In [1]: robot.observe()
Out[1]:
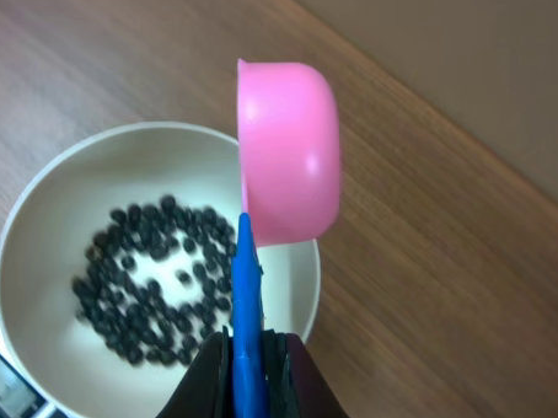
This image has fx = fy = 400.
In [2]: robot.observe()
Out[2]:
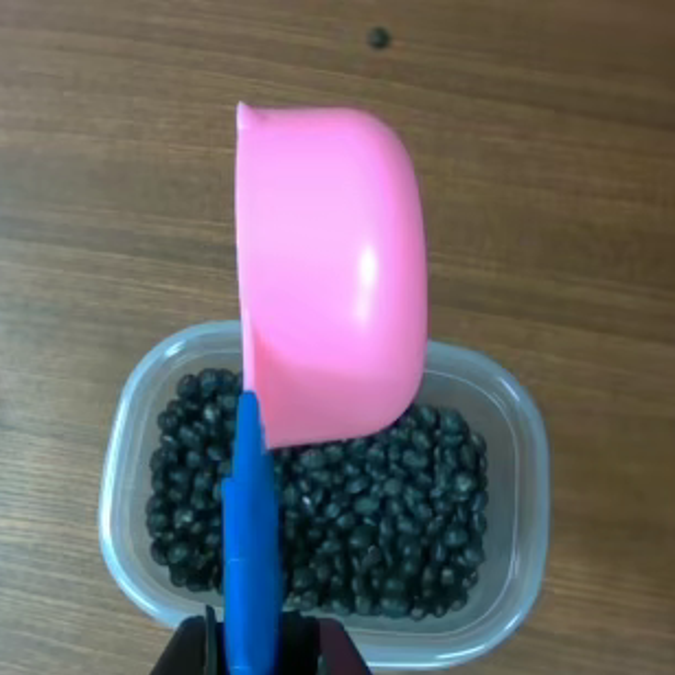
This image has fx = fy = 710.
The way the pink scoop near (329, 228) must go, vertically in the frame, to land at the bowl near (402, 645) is down.
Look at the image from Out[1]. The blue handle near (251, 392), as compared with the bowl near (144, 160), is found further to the right in the image.
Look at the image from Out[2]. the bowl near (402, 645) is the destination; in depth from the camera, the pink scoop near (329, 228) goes farther
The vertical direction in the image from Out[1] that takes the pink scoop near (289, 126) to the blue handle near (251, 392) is down.
